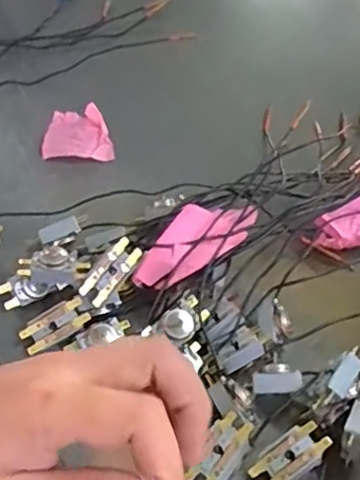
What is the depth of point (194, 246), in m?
0.520
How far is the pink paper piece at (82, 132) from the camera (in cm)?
68.9
